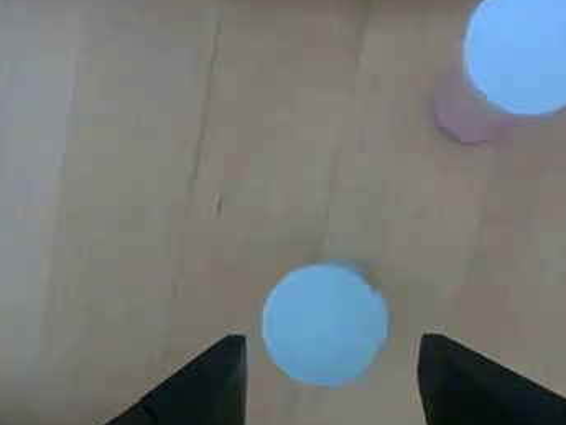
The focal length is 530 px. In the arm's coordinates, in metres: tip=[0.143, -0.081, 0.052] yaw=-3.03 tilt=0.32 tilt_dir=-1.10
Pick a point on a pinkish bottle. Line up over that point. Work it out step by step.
Pinkish bottle: at (524, 58)
Going straight down, the gripper lands at: (330, 359)
Gap right in the image ≈ 0.037 m
Gap up in the image ≈ 0.059 m
Image right, in the arm's axes = (cos(yaw), sin(yaw)) = (cos(-3.03), sin(-3.03)) = (-0.994, -0.111)
Image up, in the arm's axes = (-sin(yaw), cos(yaw)) = (0.111, -0.994)
Move = gap right × image right + gap up × image up = 0.037 × (-0.994, -0.111) + 0.059 × (0.111, -0.994) = (-0.030, -0.063) m
Target = tip + move = (0.143, -0.081) + (-0.030, -0.063) = (0.113, -0.144) m
Length of the move = √((-0.030)² + (-0.063)²) = 0.070 m
Already lined up (within 0.02 m)? 0.070 ≥ 0.02, so no
